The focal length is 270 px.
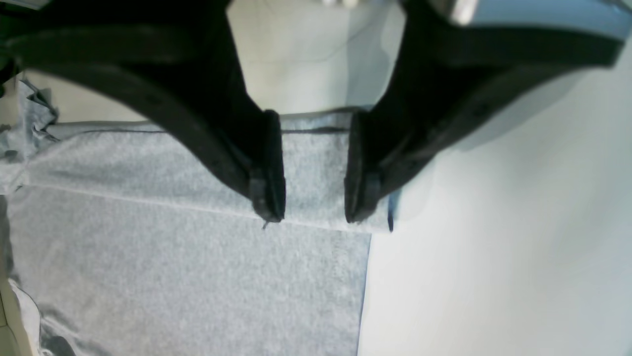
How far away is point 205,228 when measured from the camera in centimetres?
20.2
